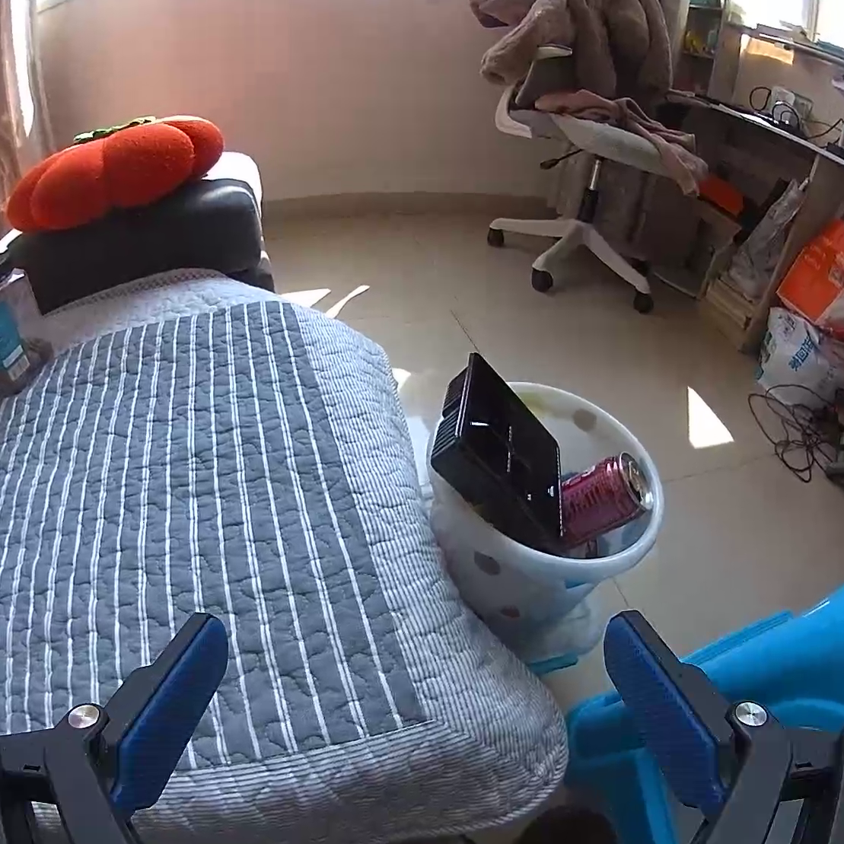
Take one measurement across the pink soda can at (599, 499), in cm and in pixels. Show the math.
Physical span: about 4.9 cm
Endpoints: (585, 470), (614, 529)
Span in the image = sqrt((614 - 585)^2 + (529 - 470)^2) = 66 px
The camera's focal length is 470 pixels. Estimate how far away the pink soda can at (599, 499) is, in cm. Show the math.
Distance = focal length * physical span / span in the image = 470 * 4.9 / 66 = 34.9 cm
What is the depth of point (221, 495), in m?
0.347
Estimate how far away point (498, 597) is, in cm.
33.9
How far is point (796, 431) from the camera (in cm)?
93.1
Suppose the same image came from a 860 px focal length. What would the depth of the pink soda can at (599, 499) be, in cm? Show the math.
Distance = focal length * physical span / span in the image = 860 * 4.9 / 66 = 63.8 cm
